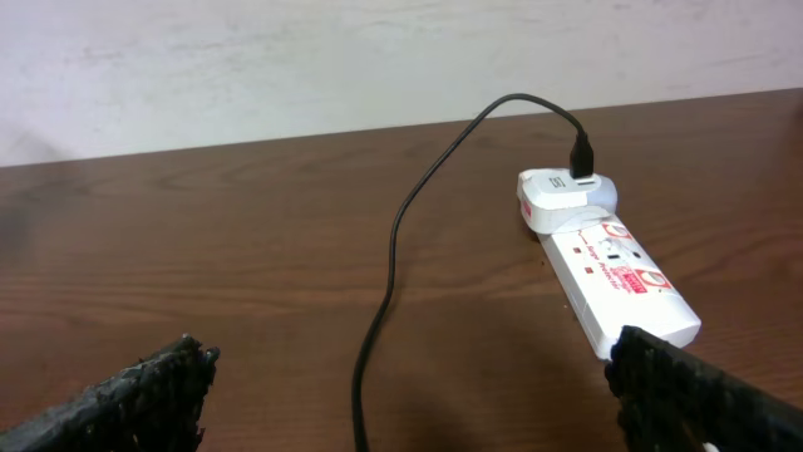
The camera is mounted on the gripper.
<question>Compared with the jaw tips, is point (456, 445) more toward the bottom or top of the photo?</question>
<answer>Bottom</answer>
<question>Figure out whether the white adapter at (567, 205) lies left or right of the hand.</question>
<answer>Right</answer>
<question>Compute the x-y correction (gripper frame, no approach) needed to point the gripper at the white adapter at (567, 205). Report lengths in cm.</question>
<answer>Right: 12.9cm, then down: 4.5cm</answer>
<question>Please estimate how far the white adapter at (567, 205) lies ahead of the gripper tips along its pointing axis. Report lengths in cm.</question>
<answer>21.9cm</answer>
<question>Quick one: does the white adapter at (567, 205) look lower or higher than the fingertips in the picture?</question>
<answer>Higher</answer>
